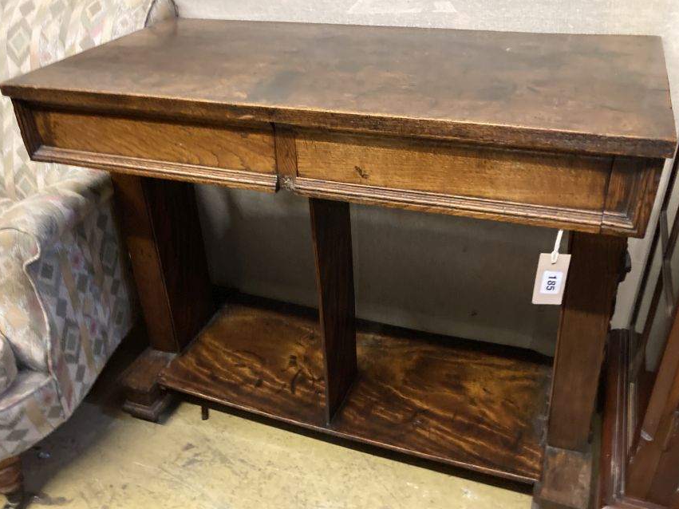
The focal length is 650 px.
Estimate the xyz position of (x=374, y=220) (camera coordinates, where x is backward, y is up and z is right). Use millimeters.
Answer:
(-1430, 74, 76)

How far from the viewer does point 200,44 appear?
114cm

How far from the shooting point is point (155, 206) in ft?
4.16

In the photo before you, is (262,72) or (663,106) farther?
(262,72)

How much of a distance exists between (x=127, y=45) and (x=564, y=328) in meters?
0.88

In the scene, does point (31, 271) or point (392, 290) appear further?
point (392, 290)

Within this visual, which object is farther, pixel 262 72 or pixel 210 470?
pixel 210 470

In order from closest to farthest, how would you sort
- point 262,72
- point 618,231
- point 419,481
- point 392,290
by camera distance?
point 618,231, point 262,72, point 419,481, point 392,290

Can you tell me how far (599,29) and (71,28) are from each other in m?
1.01

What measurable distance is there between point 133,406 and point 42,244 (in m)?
0.47

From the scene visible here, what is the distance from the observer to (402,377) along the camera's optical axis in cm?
134

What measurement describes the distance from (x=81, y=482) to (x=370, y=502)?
1.91 ft

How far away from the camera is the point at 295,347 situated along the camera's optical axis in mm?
1445

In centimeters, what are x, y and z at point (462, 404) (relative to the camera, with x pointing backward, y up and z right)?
(-128, -29, 24)

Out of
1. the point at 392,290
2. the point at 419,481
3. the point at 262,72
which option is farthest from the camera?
the point at 392,290

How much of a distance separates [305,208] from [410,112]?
0.71m

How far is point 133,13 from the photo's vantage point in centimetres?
128

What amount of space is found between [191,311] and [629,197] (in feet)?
3.21

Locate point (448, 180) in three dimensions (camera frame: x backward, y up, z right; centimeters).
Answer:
(-83, 9, 14)

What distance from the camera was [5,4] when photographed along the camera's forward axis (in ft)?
4.62

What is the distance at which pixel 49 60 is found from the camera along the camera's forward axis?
1360mm

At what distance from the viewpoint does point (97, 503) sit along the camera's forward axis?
4.10 ft

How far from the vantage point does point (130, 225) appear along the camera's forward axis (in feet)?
4.16
